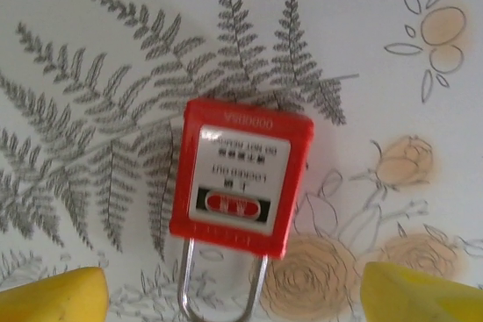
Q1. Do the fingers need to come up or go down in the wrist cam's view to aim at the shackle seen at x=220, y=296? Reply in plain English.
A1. Down, in the image.

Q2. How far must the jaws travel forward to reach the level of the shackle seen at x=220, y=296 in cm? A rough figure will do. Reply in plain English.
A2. About 3 cm, forward only.

